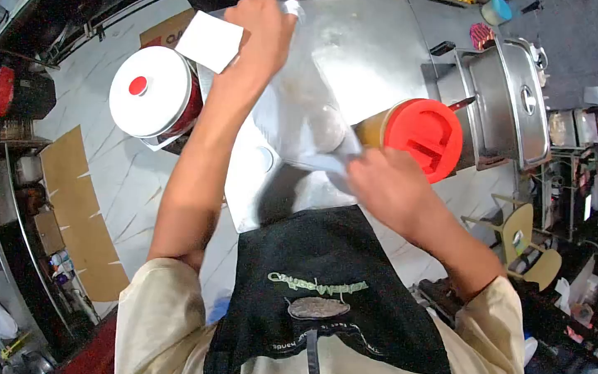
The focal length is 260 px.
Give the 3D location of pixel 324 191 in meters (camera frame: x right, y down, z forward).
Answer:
(0.065, 0.012, 0.660)

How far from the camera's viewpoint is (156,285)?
0.758ft

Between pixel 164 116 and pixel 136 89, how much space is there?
117 mm

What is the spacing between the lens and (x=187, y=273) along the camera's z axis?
0.261 meters

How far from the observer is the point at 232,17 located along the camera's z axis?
0.749ft

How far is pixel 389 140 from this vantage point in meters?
0.423

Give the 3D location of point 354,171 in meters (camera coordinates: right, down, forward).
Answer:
(0.062, -0.017, 0.280)

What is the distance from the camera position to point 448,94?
656 millimetres

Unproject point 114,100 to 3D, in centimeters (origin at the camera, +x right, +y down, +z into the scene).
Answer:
(-52.9, -24.9, 56.2)

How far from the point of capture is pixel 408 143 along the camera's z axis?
16.87 inches

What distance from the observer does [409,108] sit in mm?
404

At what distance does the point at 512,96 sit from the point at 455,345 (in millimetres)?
513

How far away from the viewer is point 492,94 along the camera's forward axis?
19.68 inches

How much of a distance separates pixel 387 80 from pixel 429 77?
0.524 ft

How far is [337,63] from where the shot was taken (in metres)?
0.626

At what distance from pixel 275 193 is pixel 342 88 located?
12.97 inches
